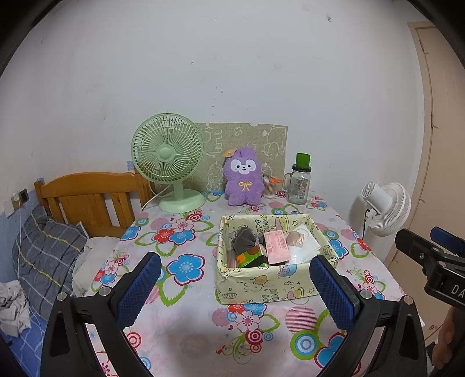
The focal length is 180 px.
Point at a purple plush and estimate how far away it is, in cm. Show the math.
Position in the image: (243, 168)
Edges: (226, 179), (261, 175)
Apparent span = √((261 − 226)² + (179 − 175)²) = 35 px
Actual span ≈ 12.6 cm
Depth = focal length × actual span ÷ apparent span = 180 × 12.6 ÷ 35 = 64.8 cm
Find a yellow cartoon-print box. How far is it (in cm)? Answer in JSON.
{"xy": [273, 283], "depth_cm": 24.8}
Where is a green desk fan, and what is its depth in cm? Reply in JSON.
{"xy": [167, 146], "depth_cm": 43.9}
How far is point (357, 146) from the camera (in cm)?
69.1
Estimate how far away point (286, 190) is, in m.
0.701
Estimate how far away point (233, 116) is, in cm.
62.6
